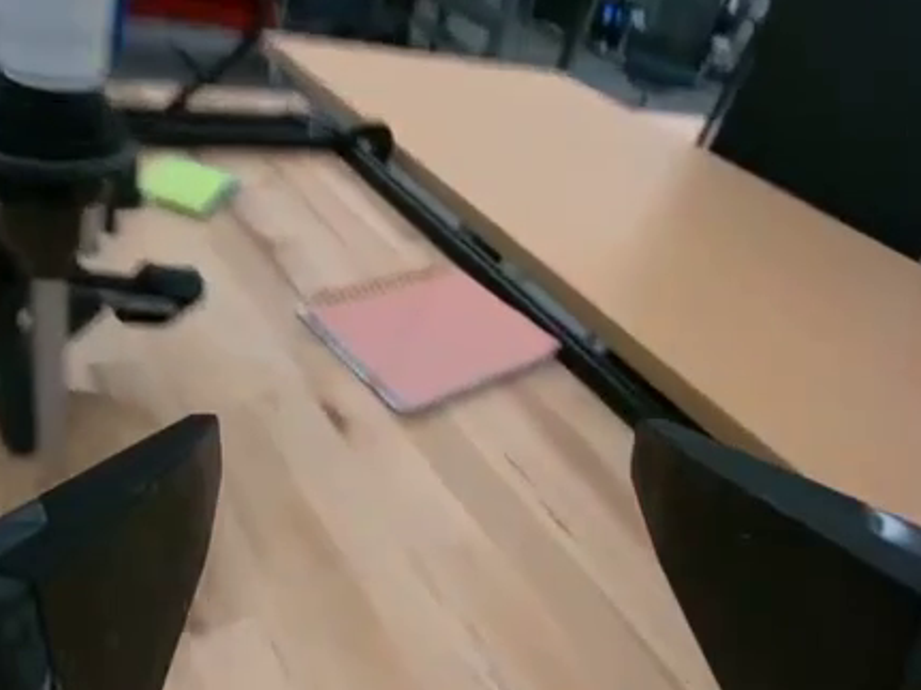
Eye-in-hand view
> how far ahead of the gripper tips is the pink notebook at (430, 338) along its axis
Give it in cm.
Looks like 40.4 centimeters.
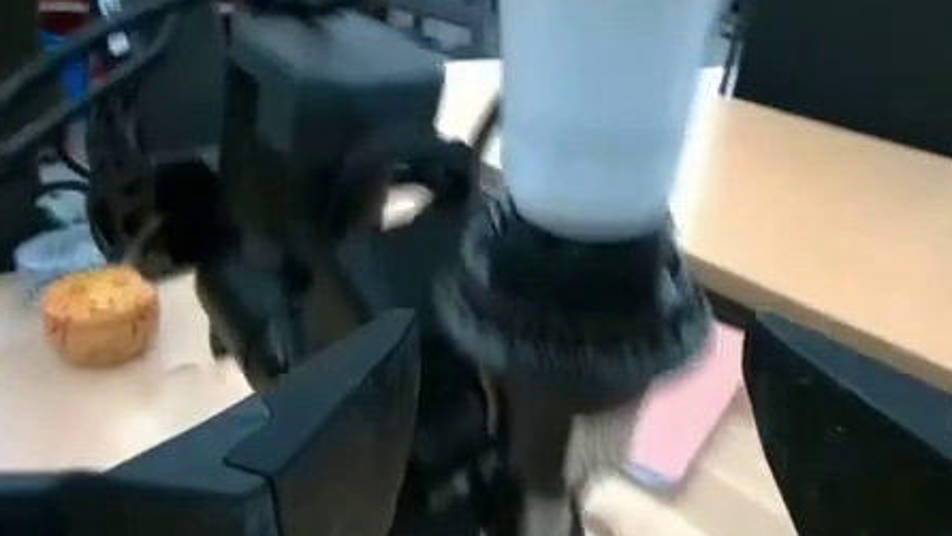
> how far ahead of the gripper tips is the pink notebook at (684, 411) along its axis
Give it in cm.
Looks like 26.0 centimeters.
